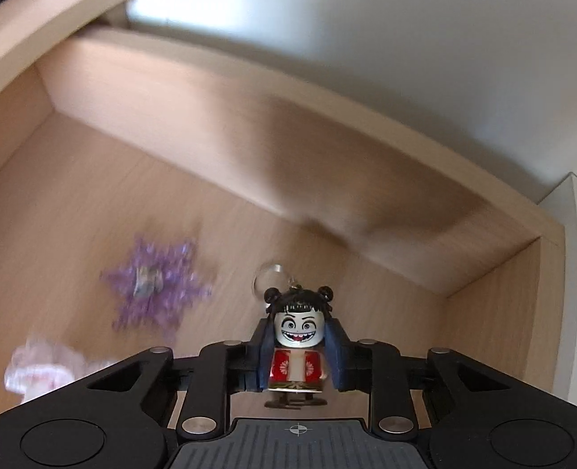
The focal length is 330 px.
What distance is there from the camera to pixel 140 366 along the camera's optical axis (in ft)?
0.264

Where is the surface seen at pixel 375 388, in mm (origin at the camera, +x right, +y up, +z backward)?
(21, -37, -73)

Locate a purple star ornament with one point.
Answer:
(157, 283)

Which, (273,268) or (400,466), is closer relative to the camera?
(400,466)

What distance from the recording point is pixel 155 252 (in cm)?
18.5

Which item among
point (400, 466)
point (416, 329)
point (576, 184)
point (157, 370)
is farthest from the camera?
point (416, 329)

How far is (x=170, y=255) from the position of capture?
0.611 ft

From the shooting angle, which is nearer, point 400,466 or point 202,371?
point 400,466

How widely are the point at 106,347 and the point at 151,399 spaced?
116 mm

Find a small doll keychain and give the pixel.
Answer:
(298, 341)

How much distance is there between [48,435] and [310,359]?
10.3cm

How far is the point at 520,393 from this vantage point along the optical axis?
0.058 meters

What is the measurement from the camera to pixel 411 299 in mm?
199

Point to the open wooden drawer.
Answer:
(340, 167)

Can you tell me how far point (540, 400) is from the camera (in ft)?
0.177

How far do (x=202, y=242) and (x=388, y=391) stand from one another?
0.147 m

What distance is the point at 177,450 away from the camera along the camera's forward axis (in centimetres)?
5.1

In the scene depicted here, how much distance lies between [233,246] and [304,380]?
0.096 meters

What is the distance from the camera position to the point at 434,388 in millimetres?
78

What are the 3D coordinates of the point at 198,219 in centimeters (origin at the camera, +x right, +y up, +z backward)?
(-5.5, 1.0, -19.9)
